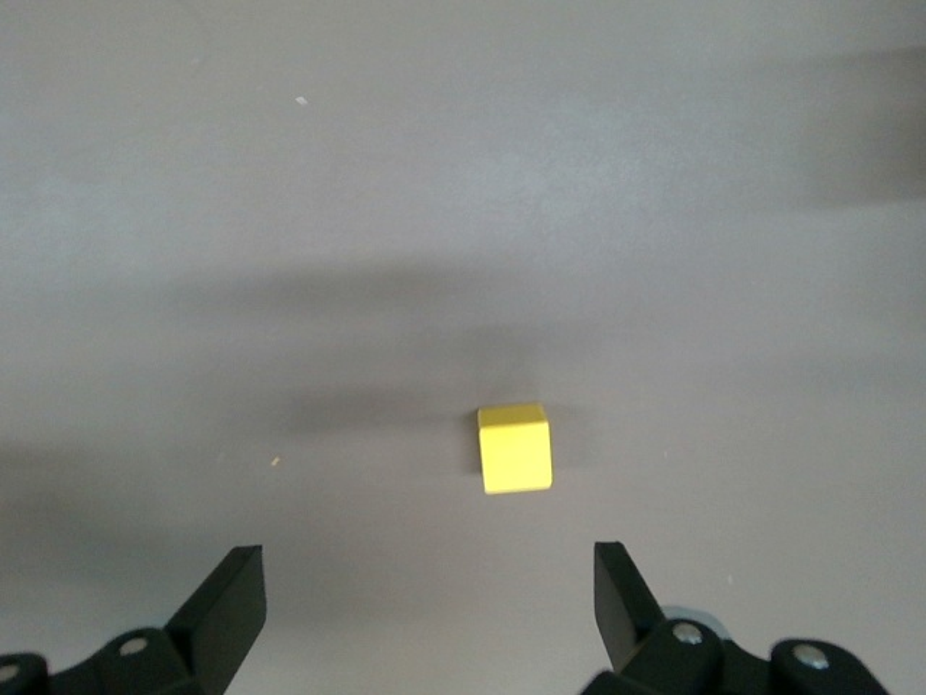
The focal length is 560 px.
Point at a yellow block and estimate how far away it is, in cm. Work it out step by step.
Position in the image: (512, 430)
Edge pixels: (512, 406), (518, 491)
Size in the image = √((518 − 512)² + (491 − 406)²) = 85 px
True size ≈ 6.3 cm
Distance = focal length × true size / size in the image = 560 × 6.3 / 85 = 41.5 cm
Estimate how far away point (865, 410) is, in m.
0.436
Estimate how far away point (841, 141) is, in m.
0.395
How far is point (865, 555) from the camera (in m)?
0.463
